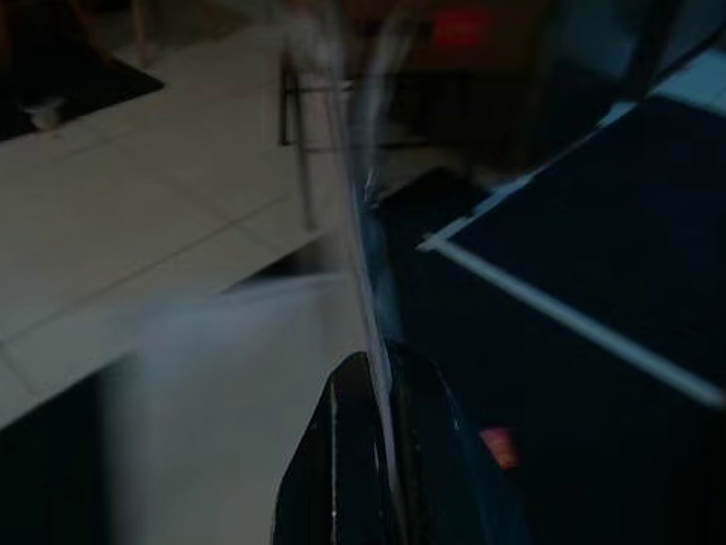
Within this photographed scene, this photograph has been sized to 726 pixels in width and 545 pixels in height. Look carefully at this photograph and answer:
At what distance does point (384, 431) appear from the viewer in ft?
0.261

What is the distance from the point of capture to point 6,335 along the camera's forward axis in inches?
41.44

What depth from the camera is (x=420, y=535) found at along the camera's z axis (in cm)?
6.8

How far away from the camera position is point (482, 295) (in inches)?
47.19

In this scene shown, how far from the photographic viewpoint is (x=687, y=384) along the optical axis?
1.063m

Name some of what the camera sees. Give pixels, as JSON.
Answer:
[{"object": "sheet", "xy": [353, 166]}]

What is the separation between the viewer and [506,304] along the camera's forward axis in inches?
46.47

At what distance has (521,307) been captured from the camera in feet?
3.870
